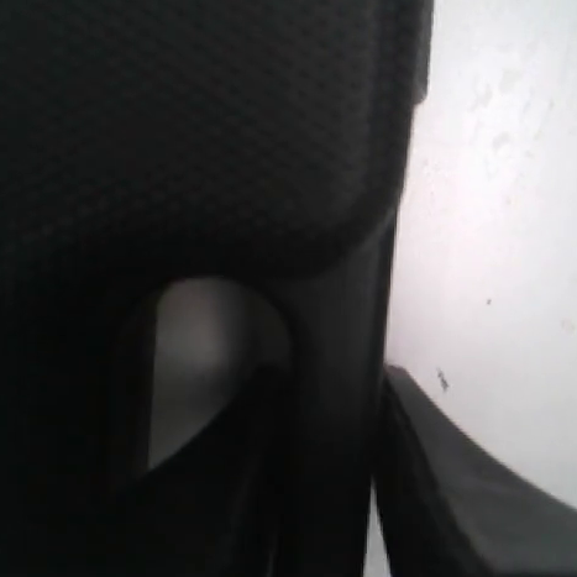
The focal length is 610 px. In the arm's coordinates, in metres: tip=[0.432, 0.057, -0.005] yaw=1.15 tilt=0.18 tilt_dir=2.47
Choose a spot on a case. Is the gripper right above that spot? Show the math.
Case: at (176, 148)
Going straight down, the gripper lands at: (330, 442)
Gap right in the picture ≈ -0.022 m
Gap up in the picture ≈ 0.056 m
Picture right, in the arm's axes = (cos(yaw), sin(yaw)) = (cos(1.15), sin(1.15)) = (0.408, 0.913)
Picture up, in the arm's axes = (-sin(yaw), cos(yaw)) = (-0.913, 0.408)
Move = gap right × picture right + gap up × picture up = -0.022 × (0.408, 0.913) + 0.056 × (-0.913, 0.408) = (-0.060, 0.003) m
Goal = tip + move = (0.432, 0.057) + (-0.060, 0.003) = (0.372, 0.060) m
Distance to move = √((-0.060)² + 0.003²) = 0.060 m
Lined up (within 0.02 m)? 0.060 ≥ 0.02, so no
